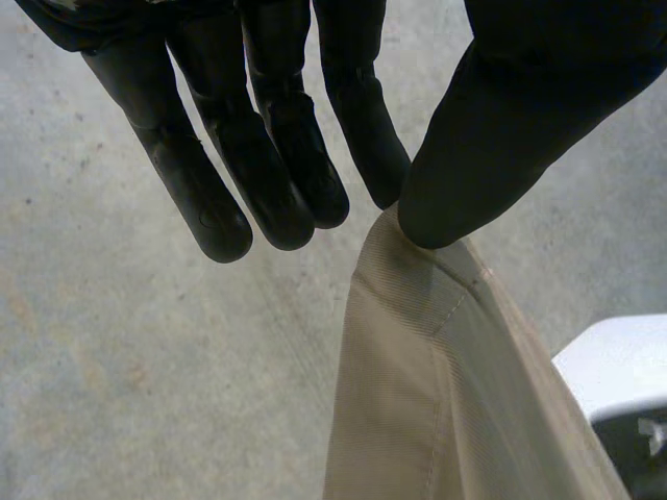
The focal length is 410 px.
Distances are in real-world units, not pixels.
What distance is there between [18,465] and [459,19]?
126.5cm

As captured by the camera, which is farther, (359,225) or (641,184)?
(641,184)

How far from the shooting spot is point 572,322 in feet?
3.088

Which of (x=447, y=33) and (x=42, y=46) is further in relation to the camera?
(x=447, y=33)

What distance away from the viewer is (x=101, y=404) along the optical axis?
24.95 inches

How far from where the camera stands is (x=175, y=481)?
0.641 metres

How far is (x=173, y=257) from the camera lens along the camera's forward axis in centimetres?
71.1

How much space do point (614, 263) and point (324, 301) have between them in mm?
759

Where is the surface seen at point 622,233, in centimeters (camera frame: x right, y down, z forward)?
(73.9, -5.0, 104.0)

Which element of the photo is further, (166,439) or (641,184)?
(641,184)

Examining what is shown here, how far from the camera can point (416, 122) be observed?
926mm

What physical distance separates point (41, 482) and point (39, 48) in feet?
2.342

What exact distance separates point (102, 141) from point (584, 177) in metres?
1.091

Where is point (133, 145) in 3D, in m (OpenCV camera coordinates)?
(-0.361, -0.195, 0.732)

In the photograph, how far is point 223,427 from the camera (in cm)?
67.8

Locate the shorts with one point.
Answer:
[437, 397]

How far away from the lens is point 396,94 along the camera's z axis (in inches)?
36.42

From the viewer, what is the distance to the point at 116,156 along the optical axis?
717 mm
